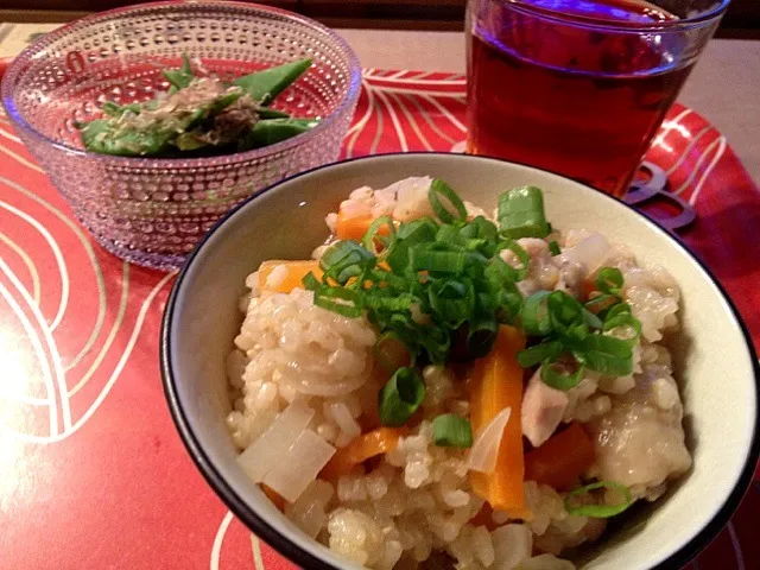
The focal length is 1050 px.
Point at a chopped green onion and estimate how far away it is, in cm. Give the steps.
Pixel: (599, 507)
Edges: (565, 506), (632, 496)
Span in pixels = sqrt((632 - 565)^2 + (506 - 496)^2) = 68 px
Real span ≈ 1.3 cm
Distance = focal length * real span / span in pixels = 1050 * 1.3 / 68 = 20.1 cm
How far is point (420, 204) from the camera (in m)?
0.245
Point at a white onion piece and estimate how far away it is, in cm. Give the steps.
Pixel: (276, 441)
Edges: (246, 474), (306, 405)
Span in pixels = sqrt((306 - 246)^2 + (474 - 405)^2) = 91 px
Real span ≈ 1.8 cm
Distance = focal length * real span / span in pixels = 1050 * 1.8 / 91 = 20.8 cm
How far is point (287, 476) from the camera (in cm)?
20.2
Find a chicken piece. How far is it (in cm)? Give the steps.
Pixel: (643, 435)
Edges: (633, 494), (656, 363)
Span in pixels = sqrt((656 - 633)^2 + (494 - 363)^2) = 133 px
Real span ≈ 2.6 cm
Distance = focal length * real span / span in pixels = 1050 * 2.6 / 133 = 20.5 cm
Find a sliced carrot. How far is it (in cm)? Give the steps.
Pixel: (486, 407)
Edges: (500, 329), (512, 517)
Span in pixels = sqrt((512 - 500)^2 + (517 - 329)^2) = 188 px
Real span ≈ 3.7 cm
Distance = focal length * real span / span in pixels = 1050 * 3.7 / 188 = 20.7 cm
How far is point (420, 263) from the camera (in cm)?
21.8
